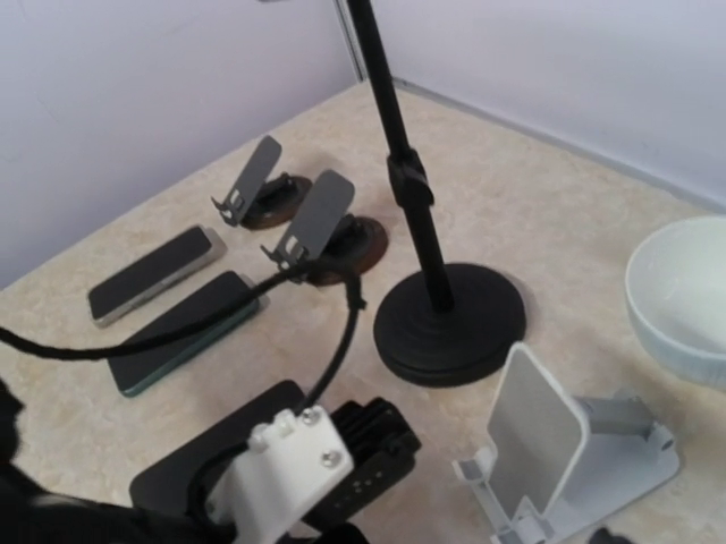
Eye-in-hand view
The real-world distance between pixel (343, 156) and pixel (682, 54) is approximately 38.7 centimetres.
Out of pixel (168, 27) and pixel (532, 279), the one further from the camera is pixel (168, 27).
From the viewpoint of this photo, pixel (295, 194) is 62.2 centimetres away.
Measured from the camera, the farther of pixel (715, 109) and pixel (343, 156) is pixel (343, 156).
